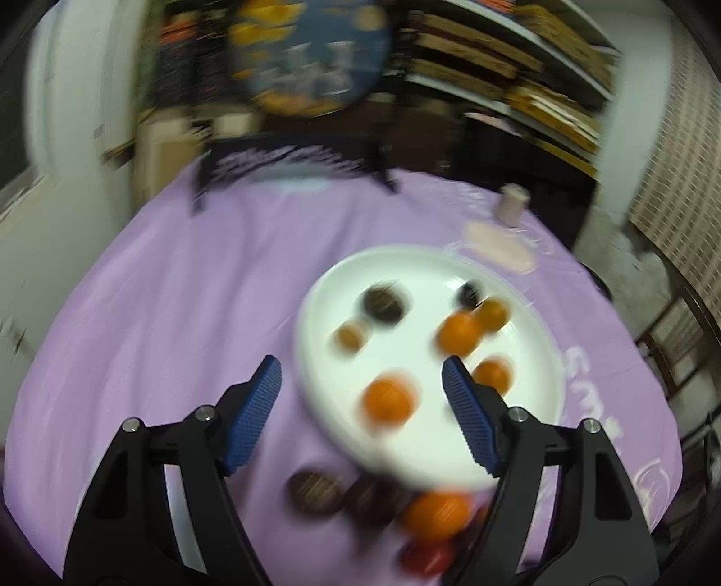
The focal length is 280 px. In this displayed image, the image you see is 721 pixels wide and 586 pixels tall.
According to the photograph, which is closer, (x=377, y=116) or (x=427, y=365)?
(x=427, y=365)

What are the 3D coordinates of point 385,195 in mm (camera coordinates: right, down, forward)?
(50, -178, 524)

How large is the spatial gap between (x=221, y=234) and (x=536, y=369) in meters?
0.408

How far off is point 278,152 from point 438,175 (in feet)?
3.109

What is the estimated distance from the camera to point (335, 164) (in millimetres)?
522

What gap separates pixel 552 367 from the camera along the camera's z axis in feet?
0.728

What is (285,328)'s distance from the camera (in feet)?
0.786

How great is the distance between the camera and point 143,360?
17.4 centimetres

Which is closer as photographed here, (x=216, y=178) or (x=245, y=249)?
(x=245, y=249)

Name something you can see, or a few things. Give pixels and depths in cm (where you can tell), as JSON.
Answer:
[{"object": "black stand", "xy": [287, 151], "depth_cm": 44.8}, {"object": "wooden chair", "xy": [676, 342]}]

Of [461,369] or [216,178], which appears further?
[216,178]

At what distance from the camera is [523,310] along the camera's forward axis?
280 millimetres

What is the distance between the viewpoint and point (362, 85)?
0.412 meters

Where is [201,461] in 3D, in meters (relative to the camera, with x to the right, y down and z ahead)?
(-0.040, 0.044, 0.051)

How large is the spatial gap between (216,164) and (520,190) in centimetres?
61.4

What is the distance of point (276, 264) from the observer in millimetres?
300

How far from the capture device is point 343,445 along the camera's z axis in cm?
17.2

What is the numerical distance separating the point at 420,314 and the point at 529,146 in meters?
1.270
